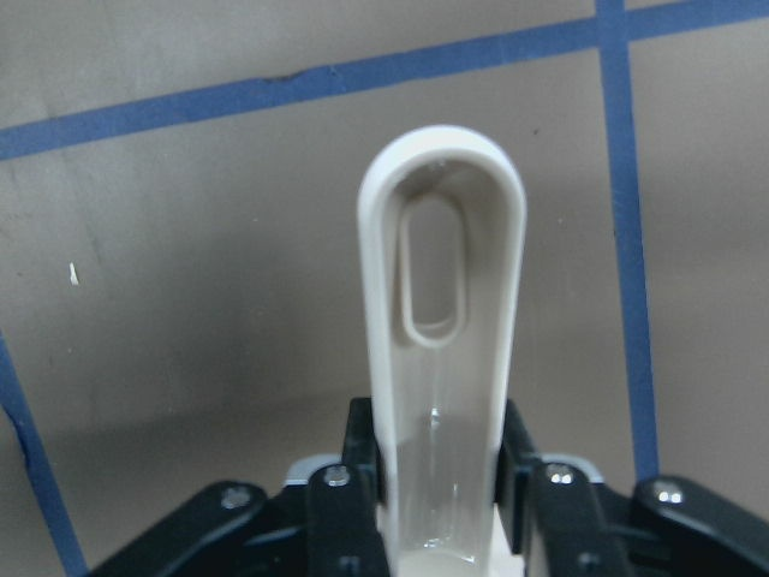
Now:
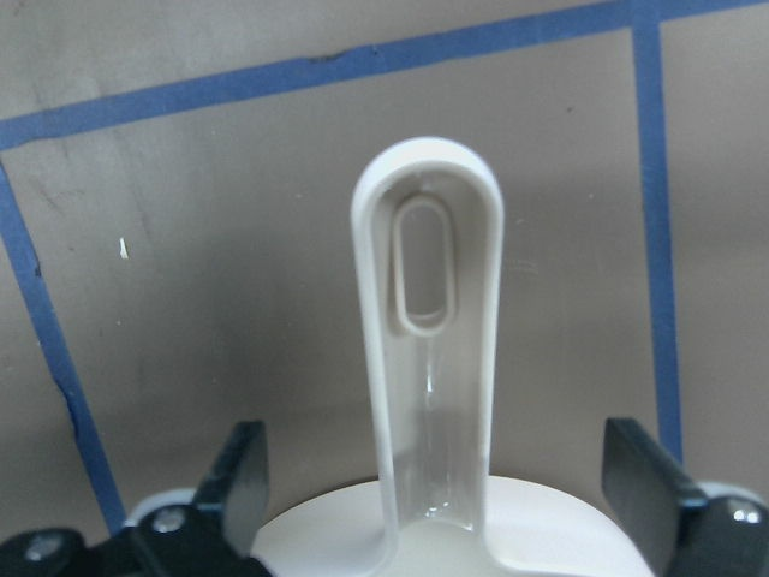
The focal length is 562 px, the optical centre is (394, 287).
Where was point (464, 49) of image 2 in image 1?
[425, 70]
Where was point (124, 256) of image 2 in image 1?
[74, 282]
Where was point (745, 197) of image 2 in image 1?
[720, 222]
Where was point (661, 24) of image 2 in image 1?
[629, 44]
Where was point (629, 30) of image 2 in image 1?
[596, 50]
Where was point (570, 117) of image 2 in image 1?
[536, 139]
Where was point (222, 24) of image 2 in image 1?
[174, 43]
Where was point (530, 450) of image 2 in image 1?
hidden
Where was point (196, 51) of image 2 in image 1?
[147, 70]
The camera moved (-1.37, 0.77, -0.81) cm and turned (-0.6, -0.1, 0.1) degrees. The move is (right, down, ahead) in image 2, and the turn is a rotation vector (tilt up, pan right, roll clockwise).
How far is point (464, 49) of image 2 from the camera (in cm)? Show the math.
Same point in image 1: (425, 70)
Lens distortion: small
Corrected for the turn = (425, 70) rotated by (0.6, 0.1, -0.1) degrees = (426, 63)
Disparity in x = 426 - 464 = -38 px
Pixels from centre = 426 - 394 = 32 px
Depth = (focal length * move right - pixels from centre * move ahead) / disparity = (562 * (-1.37) - 32 * (-0.81)) / (-38) = (-769.94 - (-25.92)) / (-38) = -744.02 / (-38) = 19.6 cm
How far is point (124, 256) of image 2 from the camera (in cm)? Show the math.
Same point in image 1: (74, 282)
Lens distortion: small
Corrected for the turn = (74, 282) rotated by (0.6, 0.1, -0.1) degrees = (75, 277)
Disparity in x = 75 - 124 = -49 px
Pixels from centre = 75 - 394 = -319 px
Depth = (focal length * move right - pixels from centre * move ahead) / disparity = (562 * (-1.37) - (-319) * (-0.81)) / (-49) = (-769.94 - 258.39) / (-49) = -1028.33 / (-49) = 21.0 cm
